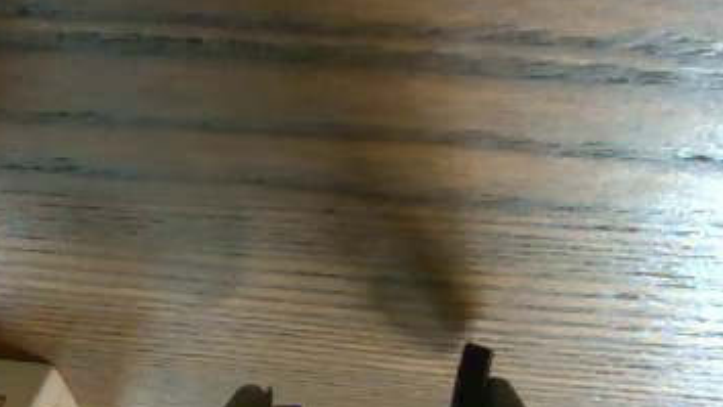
> How far into the scene is the point at (99, 205), counting from the camera?
~3.8 in.
> From the camera, how far is the point at (623, 399)?
~4.3 in.
> Which one is more in the foreground, the point at (328, 91) or the point at (134, 297)?
The point at (328, 91).
> What distance is the point at (431, 297) from the camera at?
~3.9 in.
> Estimate the distance between the camera and the point at (117, 166).
~3.6 in.
> Please report the distance between the lens and the point at (482, 131).
~3.2 in.
> What's the straight distance from the point at (328, 91) over to the point at (623, 399)?
~2.8 in.
